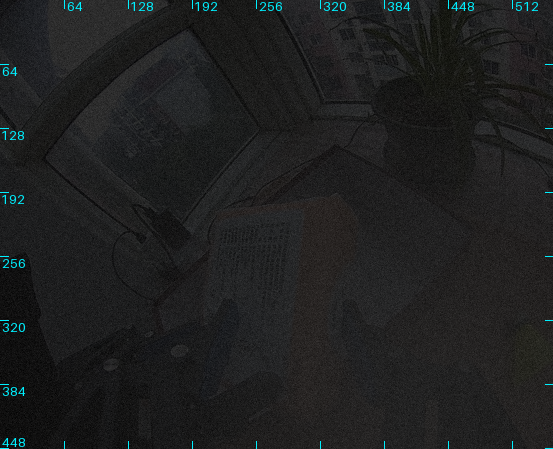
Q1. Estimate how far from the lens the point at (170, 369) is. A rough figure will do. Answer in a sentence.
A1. Looking through the camera, the point at (170, 369) is about 6 centimeters away.

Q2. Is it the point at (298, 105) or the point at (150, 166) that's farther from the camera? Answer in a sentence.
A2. Of the pair the point at (298, 105) and the point at (150, 166), the one farther out is the point at (298, 105).

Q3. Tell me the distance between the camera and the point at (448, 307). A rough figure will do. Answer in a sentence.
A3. From where the picture was taken, the point at (448, 307) is about 20 centimeters away.

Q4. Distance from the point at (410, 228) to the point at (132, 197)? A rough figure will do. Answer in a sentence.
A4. Between the point at (132, 197) and the point at (410, 228), the distance is 44 centimeters.

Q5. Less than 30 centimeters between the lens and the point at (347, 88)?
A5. nope

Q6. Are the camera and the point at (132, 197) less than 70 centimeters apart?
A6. yep

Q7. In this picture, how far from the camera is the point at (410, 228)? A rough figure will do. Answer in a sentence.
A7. From the viewpoint of this photo, the point at (410, 228) is 25 centimeters away.

